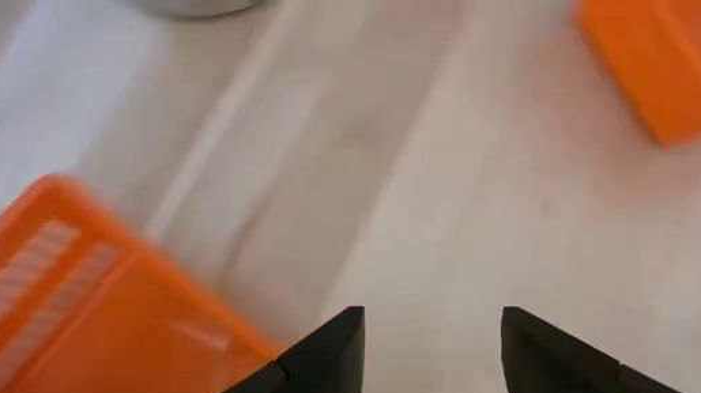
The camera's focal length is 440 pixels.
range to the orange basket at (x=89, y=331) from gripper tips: 0.170 m
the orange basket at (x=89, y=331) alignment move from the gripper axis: left: 0.146 m; down: 0.046 m
